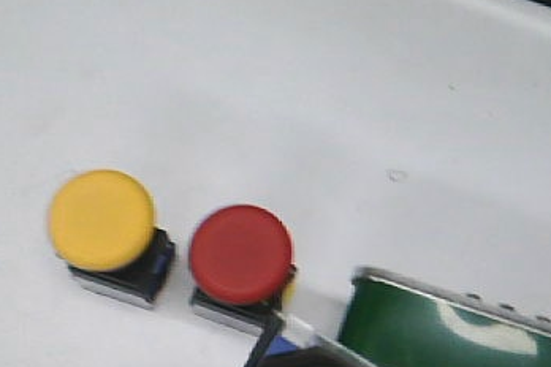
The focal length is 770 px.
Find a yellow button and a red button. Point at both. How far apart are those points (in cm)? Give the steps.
Yellow button: at (102, 223), depth ≈ 27.7 cm
Red button: at (243, 247), depth ≈ 28.0 cm
Difference across the image ≈ 5.1 cm
Depth difference = 28.0 - 27.7 = 0.3 cm
Straight-line distance = √(difference across the image² + depth difference²) = √(5.1² + 0.3²) = 5.1 cm
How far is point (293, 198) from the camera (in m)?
0.365
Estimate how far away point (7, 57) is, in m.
0.370
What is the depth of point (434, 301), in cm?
28.6
